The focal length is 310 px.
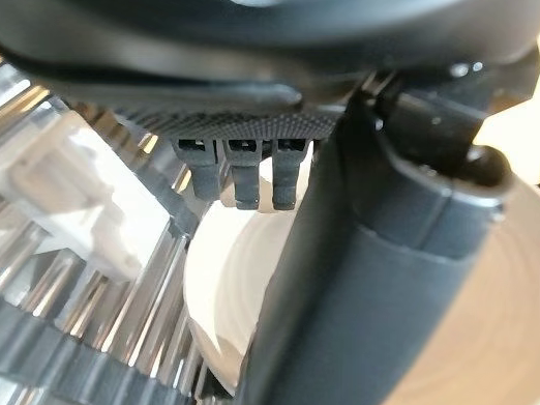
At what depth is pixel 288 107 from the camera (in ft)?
0.20

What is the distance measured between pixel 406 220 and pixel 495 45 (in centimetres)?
2.7

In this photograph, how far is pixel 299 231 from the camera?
0.06 m

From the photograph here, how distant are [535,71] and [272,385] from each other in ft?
0.24

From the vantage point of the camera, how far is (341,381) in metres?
0.06

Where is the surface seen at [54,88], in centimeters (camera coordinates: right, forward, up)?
(-3.6, 5.7, 1.9)

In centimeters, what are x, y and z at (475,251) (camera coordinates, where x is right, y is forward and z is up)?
(3.3, 4.8, -0.8)

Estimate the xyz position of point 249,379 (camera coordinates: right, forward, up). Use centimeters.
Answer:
(-0.5, 7.1, -4.1)

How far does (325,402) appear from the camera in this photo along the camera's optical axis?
6.1 centimetres

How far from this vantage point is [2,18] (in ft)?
0.15

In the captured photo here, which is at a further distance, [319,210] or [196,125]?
[196,125]

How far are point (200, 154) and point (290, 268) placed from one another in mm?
77

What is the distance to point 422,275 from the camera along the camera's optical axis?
0.158ft

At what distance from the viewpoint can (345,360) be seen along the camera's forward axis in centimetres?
5.6

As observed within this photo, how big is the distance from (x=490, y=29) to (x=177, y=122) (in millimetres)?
63

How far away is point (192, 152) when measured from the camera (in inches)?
4.77

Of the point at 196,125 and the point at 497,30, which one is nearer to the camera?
the point at 497,30

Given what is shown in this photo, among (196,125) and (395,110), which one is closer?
(395,110)

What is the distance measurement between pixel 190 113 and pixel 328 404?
68mm

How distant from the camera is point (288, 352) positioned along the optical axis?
0.196ft
